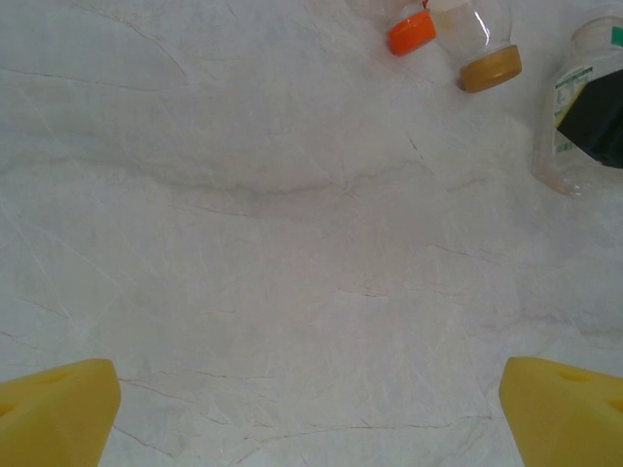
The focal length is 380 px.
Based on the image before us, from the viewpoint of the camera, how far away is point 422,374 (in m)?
0.251

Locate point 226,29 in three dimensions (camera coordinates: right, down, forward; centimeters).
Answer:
(-5.0, -12.9, 23.9)

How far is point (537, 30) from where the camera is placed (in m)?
0.350

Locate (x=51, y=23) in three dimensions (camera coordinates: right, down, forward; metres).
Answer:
(-0.137, -0.113, 0.203)

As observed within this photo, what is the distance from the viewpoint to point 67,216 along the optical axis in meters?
0.192

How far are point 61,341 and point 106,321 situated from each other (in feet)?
0.069

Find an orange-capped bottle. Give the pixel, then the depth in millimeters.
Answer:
[411, 29], 258 millimeters

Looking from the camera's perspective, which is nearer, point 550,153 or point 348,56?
point 348,56

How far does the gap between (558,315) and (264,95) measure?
11.10 inches

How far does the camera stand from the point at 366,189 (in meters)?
0.257

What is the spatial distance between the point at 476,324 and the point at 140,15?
296 mm

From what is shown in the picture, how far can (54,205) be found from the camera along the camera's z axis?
19.1cm

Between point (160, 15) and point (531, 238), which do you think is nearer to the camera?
point (160, 15)

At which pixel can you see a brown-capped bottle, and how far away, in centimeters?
(482, 44), 27.1 centimeters

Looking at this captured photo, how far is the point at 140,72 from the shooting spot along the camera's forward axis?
0.709ft

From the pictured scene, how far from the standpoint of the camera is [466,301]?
0.897 ft

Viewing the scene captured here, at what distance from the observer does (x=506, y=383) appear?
0.091 m

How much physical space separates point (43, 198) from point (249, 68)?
0.139 m

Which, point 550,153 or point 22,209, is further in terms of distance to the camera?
point 550,153
